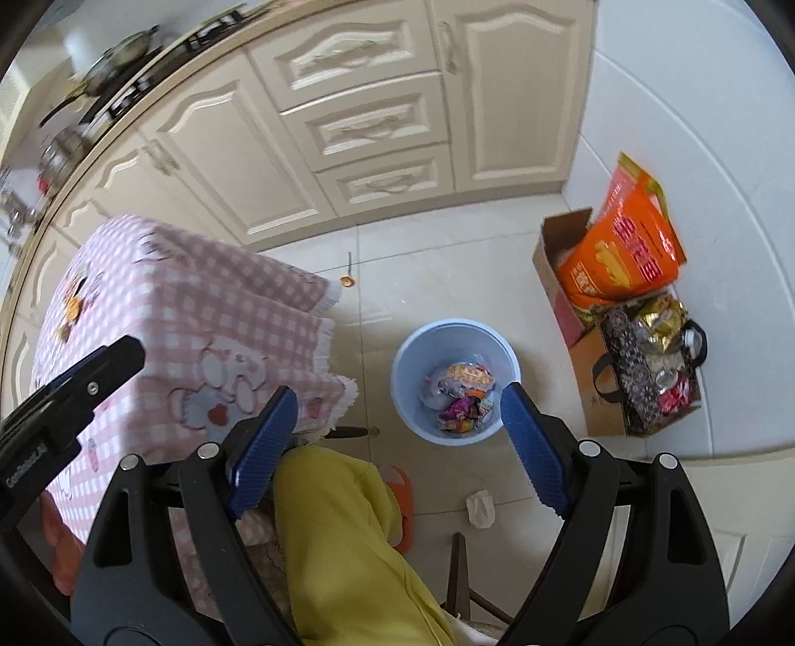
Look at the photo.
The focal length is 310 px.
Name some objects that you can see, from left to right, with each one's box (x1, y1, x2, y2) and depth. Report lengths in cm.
1. pink checkered tablecloth: [32, 215, 357, 614], 26.2 cm
2. orange slipper: [382, 466, 414, 555], 67.1 cm
3. blue plastic bucket: [391, 319, 521, 446], 66.5 cm
4. crumpled white tissue: [466, 490, 495, 529], 60.9 cm
5. cardboard box: [533, 209, 698, 437], 76.8 cm
6. orange food bag: [557, 154, 685, 319], 53.2 cm
7. black patterned bag: [592, 306, 707, 436], 43.6 cm

